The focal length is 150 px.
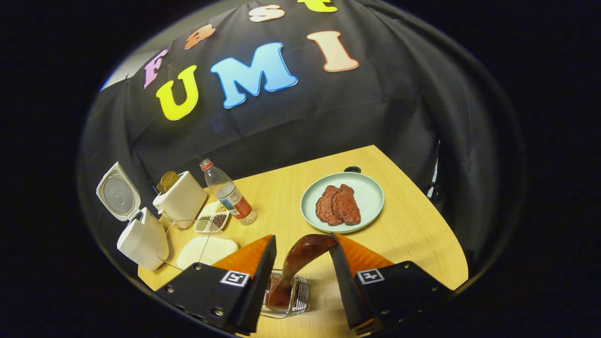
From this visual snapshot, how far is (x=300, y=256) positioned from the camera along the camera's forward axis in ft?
0.351

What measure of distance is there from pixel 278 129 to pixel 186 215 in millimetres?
552

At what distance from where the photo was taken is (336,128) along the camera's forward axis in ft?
1.952

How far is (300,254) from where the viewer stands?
0.106 metres

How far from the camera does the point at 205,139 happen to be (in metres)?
0.611

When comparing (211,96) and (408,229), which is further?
(211,96)

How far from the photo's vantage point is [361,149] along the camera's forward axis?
54.9 cm

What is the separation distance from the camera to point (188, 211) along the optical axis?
444 mm

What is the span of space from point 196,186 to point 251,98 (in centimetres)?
47.6

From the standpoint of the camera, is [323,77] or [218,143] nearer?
[323,77]

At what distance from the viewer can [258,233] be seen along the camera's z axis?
1.119ft

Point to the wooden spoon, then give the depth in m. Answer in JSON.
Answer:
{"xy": [296, 263], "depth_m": 0.112}

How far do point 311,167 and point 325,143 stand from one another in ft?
0.526

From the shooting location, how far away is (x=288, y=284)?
13.3 centimetres

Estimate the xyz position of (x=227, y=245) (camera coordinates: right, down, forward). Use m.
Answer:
(-0.175, 0.196, 0.283)

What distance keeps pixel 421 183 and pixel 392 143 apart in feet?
1.107

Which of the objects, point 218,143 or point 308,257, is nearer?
point 308,257

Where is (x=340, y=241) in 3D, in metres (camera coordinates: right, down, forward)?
(0.036, 0.073, 0.121)
